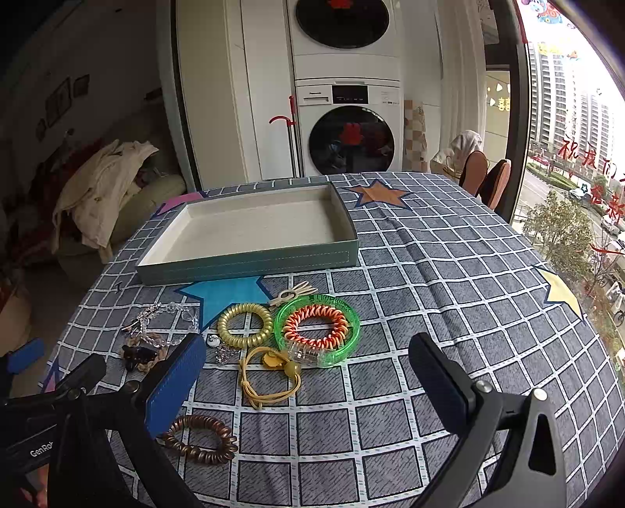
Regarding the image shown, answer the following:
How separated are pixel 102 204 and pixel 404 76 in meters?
1.787

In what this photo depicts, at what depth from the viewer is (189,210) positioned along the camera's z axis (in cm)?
43.7

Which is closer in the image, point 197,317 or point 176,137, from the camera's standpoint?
point 197,317

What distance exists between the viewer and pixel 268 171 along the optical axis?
1.412 meters

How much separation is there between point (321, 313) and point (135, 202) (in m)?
1.089

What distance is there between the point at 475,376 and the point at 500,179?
992 millimetres

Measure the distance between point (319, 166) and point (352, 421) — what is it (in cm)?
138.2

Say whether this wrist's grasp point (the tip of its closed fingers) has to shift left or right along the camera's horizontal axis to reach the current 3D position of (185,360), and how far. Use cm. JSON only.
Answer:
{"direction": "left", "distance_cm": 5.0}

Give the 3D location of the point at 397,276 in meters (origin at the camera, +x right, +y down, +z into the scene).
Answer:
(0.106, 0.010, 0.264)

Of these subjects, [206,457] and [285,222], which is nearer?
[206,457]

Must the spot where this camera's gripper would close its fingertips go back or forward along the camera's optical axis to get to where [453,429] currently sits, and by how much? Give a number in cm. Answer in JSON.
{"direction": "back", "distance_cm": 7.3}

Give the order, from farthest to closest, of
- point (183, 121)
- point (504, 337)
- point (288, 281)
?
1. point (183, 121)
2. point (288, 281)
3. point (504, 337)

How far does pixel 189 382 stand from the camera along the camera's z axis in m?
0.084

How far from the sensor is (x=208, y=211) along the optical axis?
0.443 m

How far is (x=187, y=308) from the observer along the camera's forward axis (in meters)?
0.249

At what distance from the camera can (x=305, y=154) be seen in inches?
50.77

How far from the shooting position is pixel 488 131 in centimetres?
119.4

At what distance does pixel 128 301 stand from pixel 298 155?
42.58 inches

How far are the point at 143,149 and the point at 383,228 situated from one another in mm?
1283

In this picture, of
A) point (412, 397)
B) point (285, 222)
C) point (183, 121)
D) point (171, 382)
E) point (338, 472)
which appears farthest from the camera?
point (183, 121)

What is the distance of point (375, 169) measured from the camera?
131.9cm

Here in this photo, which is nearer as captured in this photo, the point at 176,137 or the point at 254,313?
the point at 254,313

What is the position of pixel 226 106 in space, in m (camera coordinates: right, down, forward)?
(-0.366, -0.742, 0.888)

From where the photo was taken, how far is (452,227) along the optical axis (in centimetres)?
33.9

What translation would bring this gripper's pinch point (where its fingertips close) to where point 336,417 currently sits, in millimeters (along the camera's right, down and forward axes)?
(21, 72, 20)

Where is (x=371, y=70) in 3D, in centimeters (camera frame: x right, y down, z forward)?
(35.8, -107.0, 94.5)

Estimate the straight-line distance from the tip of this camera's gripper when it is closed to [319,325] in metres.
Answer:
0.094
